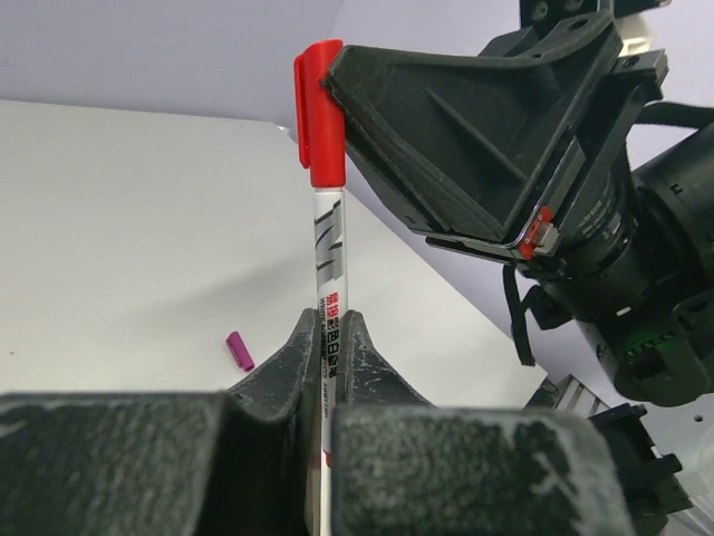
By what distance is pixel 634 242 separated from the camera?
0.211 metres

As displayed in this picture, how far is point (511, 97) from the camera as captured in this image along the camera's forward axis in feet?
0.511

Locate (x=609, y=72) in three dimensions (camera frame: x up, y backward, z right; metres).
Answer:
(0.078, -0.169, 0.100)

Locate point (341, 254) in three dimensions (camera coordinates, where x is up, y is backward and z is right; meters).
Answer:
(0.006, -0.143, -0.004)

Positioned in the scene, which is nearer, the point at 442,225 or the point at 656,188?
the point at 442,225

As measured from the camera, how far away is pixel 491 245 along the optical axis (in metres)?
0.159

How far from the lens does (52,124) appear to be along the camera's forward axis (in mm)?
553

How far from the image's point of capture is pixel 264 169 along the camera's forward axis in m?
0.727

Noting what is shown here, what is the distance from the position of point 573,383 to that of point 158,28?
2.643ft

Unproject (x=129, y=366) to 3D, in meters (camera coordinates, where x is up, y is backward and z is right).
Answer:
(-0.080, -0.361, -0.188)

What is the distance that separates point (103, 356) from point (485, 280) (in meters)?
0.557

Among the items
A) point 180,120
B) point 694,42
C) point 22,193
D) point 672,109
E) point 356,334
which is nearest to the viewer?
point 356,334

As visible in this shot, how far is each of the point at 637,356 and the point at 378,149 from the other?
19.3 cm

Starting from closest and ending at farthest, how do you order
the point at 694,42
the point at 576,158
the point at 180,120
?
the point at 576,158
the point at 694,42
the point at 180,120

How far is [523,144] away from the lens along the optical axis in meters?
0.160

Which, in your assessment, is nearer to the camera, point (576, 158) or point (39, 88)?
point (576, 158)

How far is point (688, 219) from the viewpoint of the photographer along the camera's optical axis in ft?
0.651

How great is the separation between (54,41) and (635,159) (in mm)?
757

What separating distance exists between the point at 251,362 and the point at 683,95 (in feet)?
1.914

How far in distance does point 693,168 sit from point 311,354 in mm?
200

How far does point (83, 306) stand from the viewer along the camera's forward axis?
382 millimetres

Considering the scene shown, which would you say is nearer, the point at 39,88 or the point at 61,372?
the point at 61,372

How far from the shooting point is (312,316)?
13.6cm
